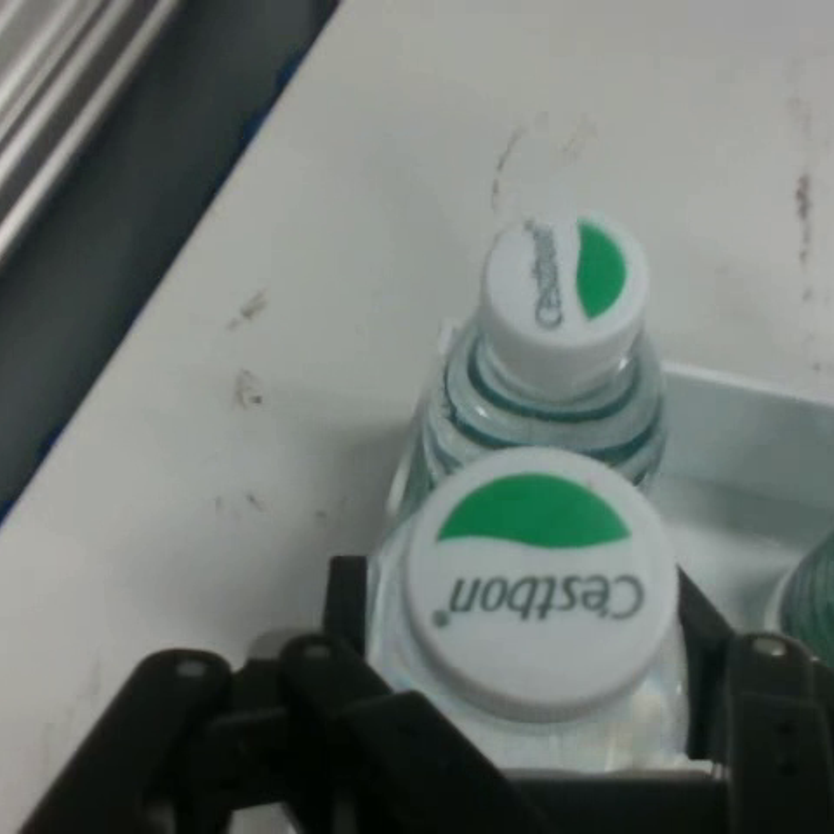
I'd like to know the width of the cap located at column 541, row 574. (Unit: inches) 1.5 in
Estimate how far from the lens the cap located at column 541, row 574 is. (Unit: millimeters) 148 mm
